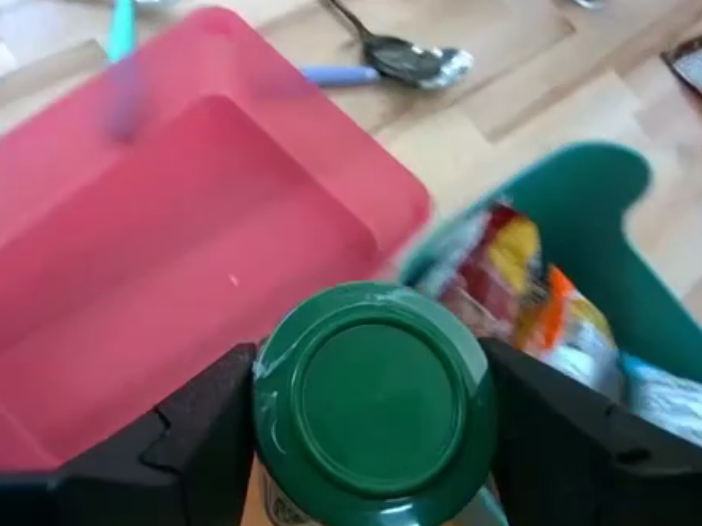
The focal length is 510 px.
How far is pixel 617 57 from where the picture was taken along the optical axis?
0.467 metres

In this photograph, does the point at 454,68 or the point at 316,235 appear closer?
the point at 316,235

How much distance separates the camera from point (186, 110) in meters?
0.346

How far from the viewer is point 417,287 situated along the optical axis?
0.874 feet

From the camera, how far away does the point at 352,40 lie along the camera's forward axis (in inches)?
15.83

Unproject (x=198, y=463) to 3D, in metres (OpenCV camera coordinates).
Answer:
(-0.019, 0.025, 0.062)

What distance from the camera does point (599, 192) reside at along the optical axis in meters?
0.294

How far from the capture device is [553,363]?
24.9 centimetres

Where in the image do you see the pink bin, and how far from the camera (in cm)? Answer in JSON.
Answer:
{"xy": [121, 284], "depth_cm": 30.2}

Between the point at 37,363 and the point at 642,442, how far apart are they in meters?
0.302

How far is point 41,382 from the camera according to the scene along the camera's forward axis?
0.897ft

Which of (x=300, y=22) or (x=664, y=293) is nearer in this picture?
(x=664, y=293)

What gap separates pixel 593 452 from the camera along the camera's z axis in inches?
2.52

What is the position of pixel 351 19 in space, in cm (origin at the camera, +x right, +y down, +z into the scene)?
(-0.1, -19.1, 40.6)

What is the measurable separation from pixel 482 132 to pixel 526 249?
16.7cm

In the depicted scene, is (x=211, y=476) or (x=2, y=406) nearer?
(x=211, y=476)

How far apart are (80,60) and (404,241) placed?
0.255m

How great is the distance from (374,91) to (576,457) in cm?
36.0
